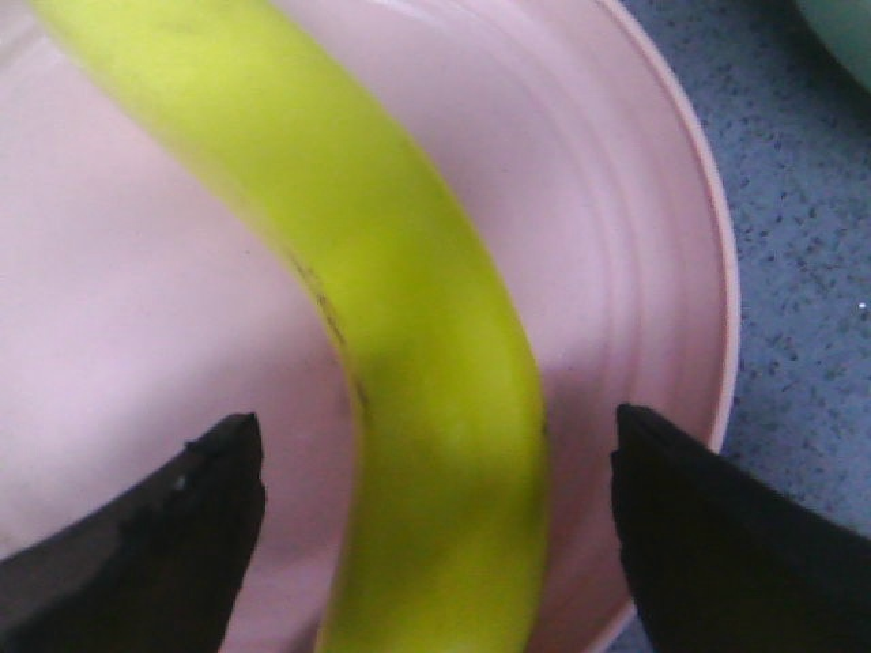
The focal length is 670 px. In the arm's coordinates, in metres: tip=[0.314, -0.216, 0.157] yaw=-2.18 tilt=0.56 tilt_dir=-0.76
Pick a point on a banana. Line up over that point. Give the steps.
Banana: pixel (407, 354)
Where the gripper would land: (430, 487)
Gap right in the picture ≈ -0.004 m
Gap up in the picture ≈ 0.024 m
Picture right, in the arm's axes = (cos(yaw), sin(yaw)) = (cos(-2.18), sin(-2.18)) = (-0.572, -0.820)
Picture up, in the arm's axes = (-sin(yaw), cos(yaw)) = (0.820, -0.572)
Move = gap right · picture right + gap up · picture up = -0.004 · (-0.572, -0.820) + 0.024 · (0.820, -0.572) = (0.022, -0.010) m
Target = tip + move = (0.314, -0.216) + (0.022, -0.010) = (0.336, -0.226) m
Distance to move = √(0.022² + (-0.010)²) = 0.024 m
Lined up to begin with (within 0.02 m)? 0.024 ≥ 0.02, so no
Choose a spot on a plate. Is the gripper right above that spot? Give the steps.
Plate: pixel (135, 272)
Where the gripper would land: (430, 487)
Gap right in the picture ≈ -0.064 m
Gap up in the picture ≈ 0.043 m
Picture right, in the arm's axes = (cos(yaw), sin(yaw)) = (cos(-2.18), sin(-2.18)) = (-0.572, -0.820)
Picture up, in the arm's axes = (-sin(yaw), cos(yaw)) = (0.820, -0.572)
Move = gap right · picture right + gap up · picture up = -0.064 · (-0.572, -0.820) + 0.043 · (0.820, -0.572) = (0.072, 0.028) m
Target = tip + move = (0.314, -0.216) + (0.072, 0.028) = (0.386, -0.188) m
Distance to move = √(0.072² + 0.028²) = 0.077 m
Lined up (within 0.02 m)? 0.077 ≥ 0.02, so no
